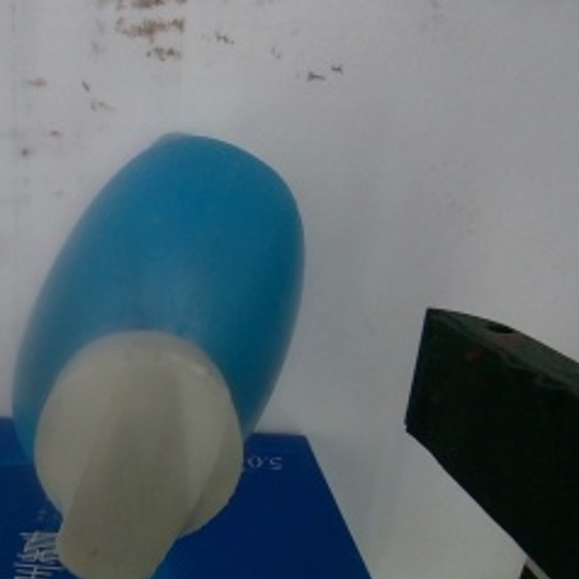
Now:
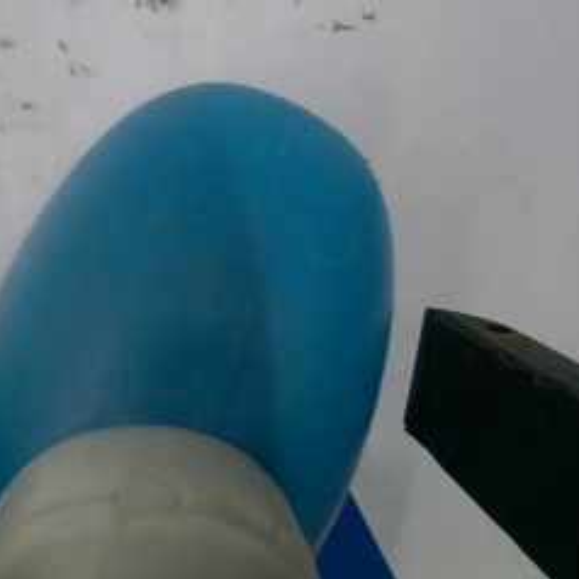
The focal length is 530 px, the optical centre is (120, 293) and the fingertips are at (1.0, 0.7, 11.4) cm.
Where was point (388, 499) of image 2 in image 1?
[357, 480]
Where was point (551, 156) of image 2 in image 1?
[489, 187]
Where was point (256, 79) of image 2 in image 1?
[245, 117]
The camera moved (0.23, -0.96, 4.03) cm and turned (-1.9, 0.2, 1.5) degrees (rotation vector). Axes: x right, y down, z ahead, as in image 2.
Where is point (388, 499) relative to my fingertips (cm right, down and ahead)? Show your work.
Same point in image 1: (357, 480)
Lens distortion: small
Without the rotation = (357, 480) rotated by (1.9, -0.2, -1.5) degrees = (357, 454)
Disparity in y = 454 - 499 = -45 px
Pixels from centre = 454 - 293 = 161 px
Depth = (focal length × move down - pixels from centre × move ahead) / disparity = (530 × (-0.96) - 161 × 4.03) / (-45) = (-508.8 - 648.83) / (-45) = -1157.63 / (-45) = 25.7 cm
Right of the camera ≈ 13.1 cm
Down from the camera ≈ 10.2 cm
From the fingertips = (right, down, depth) - fingertips = (13.1, 10.2, 25.7) - (1.0, 0.7, 11.4) = (12.1, 9.5, 14.3) cm
Between the fingers? no
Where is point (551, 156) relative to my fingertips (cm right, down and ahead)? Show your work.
Same point in image 1: (489, 187)
Lens distortion: small
Without the rotation = (489, 187) rotated by (1.9, -0.2, -1.5) degrees = (486, 159)
Disparity in x = 486 - 551 = -65 px
Pixels from centre = 486 - 120 = 366 px
Depth = (focal length × move right - pixels from centre × move ahead) / disparity = (530 × 0.23 - 366 × 4.03) / (-65) = (121.9 - 1474.98) / (-65) = -1353.08 / (-65) = 20.8 cm
Right of the camera ≈ 17.1 cm
Down from the camera ≈ -5.4 cm
From the fingertips = (right, down, depth) - fingertips = (17.1, -5.4, 20.8) - (1.0, 0.7, 11.4) = (16.1, -6.1, 9.4) cm
Between the fingers? no
